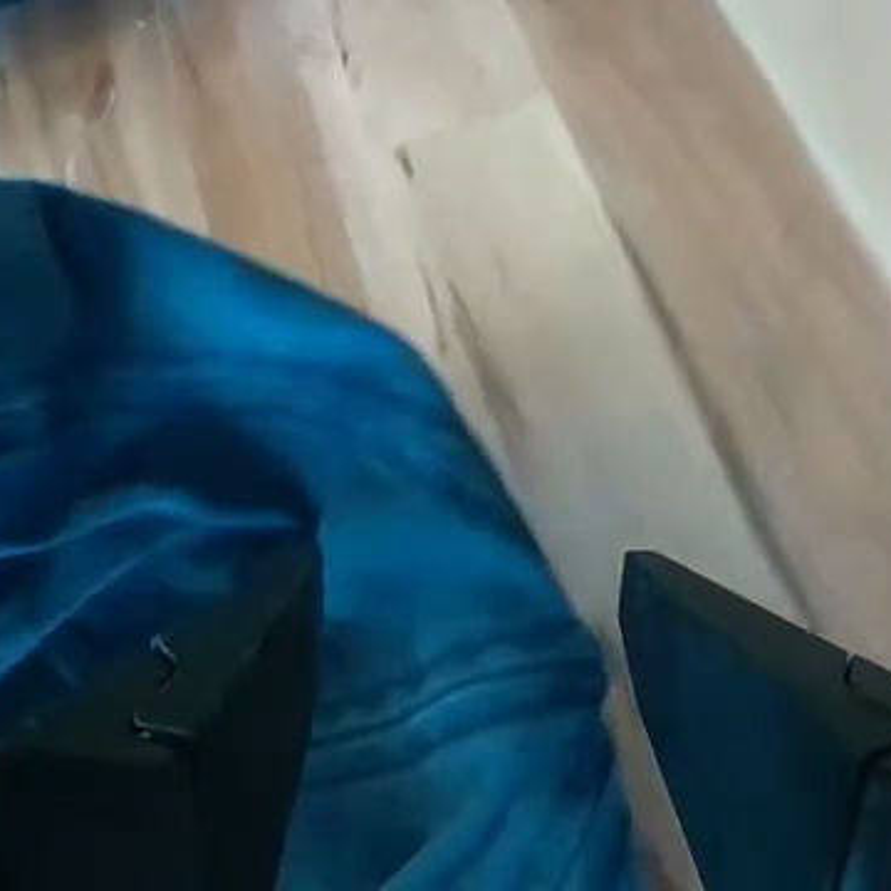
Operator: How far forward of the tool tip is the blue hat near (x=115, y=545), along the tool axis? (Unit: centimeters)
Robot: Estimated 4 cm.
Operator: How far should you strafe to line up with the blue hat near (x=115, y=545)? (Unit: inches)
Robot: 3 in left, approximately.
